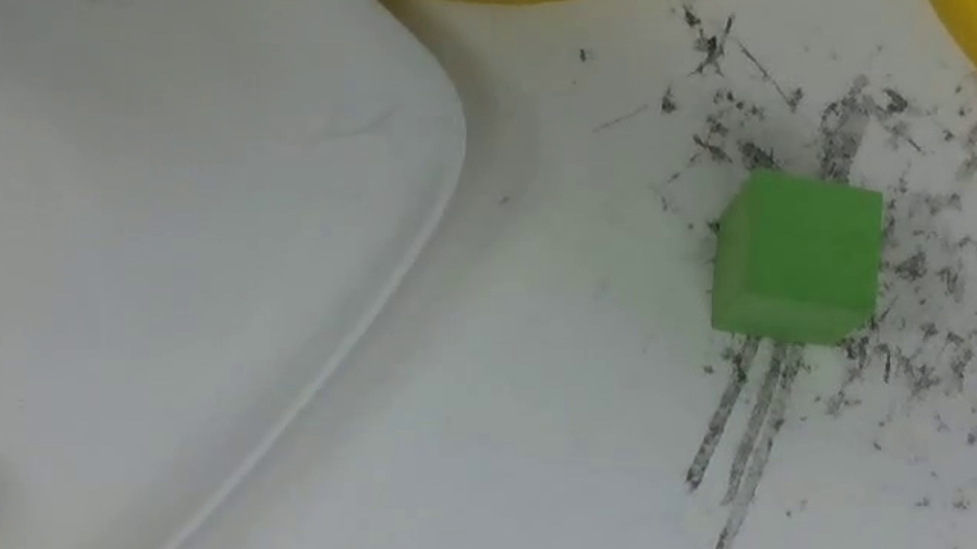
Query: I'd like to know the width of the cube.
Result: 1.7 inches
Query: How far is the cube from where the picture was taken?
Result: 13.9 inches
